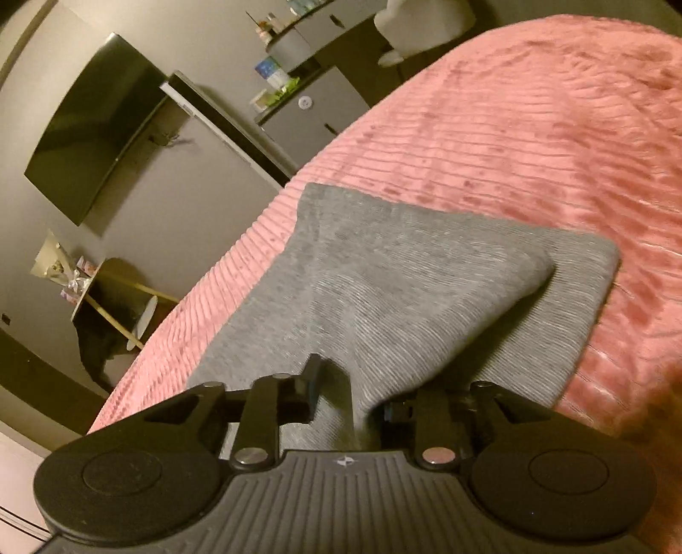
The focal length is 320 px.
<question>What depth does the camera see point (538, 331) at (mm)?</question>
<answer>About 107 mm.</answer>
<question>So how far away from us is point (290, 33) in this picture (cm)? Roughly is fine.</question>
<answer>About 96 cm.</answer>
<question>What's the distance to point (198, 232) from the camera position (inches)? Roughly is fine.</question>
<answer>About 68 in.</answer>
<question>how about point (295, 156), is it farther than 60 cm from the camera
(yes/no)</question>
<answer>Yes.</answer>
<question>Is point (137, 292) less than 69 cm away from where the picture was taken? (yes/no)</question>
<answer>No.</answer>
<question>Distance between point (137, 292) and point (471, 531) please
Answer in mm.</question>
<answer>About 2121 mm.</answer>
